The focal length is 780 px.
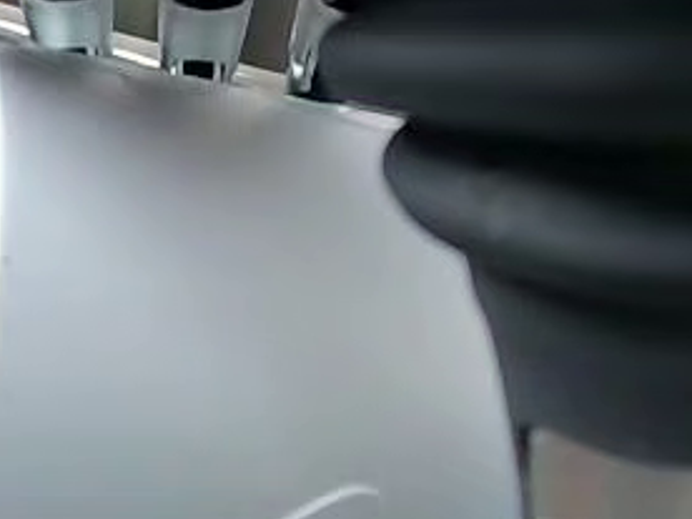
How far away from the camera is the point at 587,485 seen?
2.83 inches

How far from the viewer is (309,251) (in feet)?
0.390

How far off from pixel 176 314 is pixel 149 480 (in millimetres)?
23

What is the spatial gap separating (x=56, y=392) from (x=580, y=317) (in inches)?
2.57

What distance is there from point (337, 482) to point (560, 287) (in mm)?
68

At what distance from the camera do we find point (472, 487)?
0.419ft

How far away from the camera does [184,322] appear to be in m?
0.104

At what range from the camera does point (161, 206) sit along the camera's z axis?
0.106m

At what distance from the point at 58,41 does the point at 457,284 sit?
0.084 m

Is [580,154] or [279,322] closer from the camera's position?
[580,154]

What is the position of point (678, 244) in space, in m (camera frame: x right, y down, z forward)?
(0.021, -0.001, 0.057)

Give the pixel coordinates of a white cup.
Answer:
[204, 332]

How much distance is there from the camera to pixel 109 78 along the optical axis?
0.114 meters

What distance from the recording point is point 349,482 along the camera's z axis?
0.393ft

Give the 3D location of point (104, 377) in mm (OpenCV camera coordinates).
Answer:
(-32, 15, 98)

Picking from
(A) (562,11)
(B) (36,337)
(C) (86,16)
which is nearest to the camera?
(A) (562,11)

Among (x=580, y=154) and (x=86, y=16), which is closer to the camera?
(x=580, y=154)

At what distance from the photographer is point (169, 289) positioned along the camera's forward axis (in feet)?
0.340
